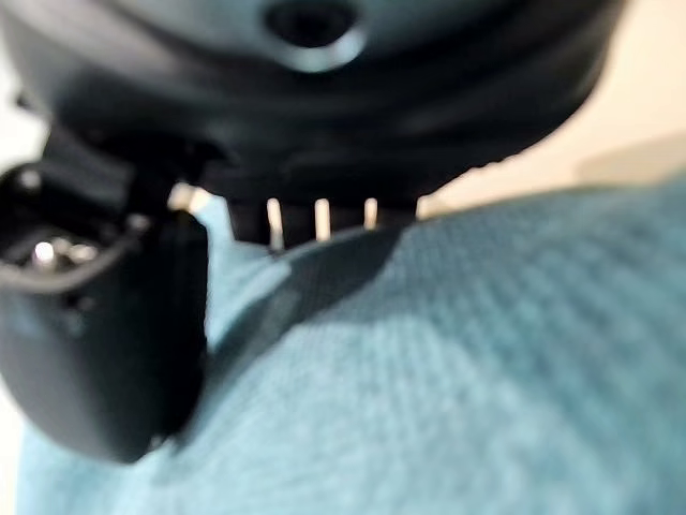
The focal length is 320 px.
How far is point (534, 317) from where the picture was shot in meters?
0.061

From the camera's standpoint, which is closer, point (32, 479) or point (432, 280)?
point (432, 280)

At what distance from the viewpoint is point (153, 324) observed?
7.2 cm

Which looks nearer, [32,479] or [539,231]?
[539,231]

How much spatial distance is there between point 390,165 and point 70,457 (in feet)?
0.520

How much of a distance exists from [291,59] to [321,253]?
7.1cm

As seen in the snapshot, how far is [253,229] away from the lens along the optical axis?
11.6 centimetres

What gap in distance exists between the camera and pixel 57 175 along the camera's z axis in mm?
63

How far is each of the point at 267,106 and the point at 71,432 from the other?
9.3 centimetres

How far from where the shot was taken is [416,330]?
7.1cm

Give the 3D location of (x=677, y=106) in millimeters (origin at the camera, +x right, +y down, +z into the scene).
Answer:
(172, -83, 163)

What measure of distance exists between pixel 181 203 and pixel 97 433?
2.43 inches

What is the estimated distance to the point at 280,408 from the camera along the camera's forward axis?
0.253 feet

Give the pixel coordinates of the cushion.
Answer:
(451, 376)

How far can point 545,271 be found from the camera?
3.67 inches

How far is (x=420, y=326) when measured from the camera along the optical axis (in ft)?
0.236

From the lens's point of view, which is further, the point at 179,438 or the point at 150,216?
the point at 179,438

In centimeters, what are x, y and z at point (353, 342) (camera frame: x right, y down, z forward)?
(0.2, 1.8, 7.8)
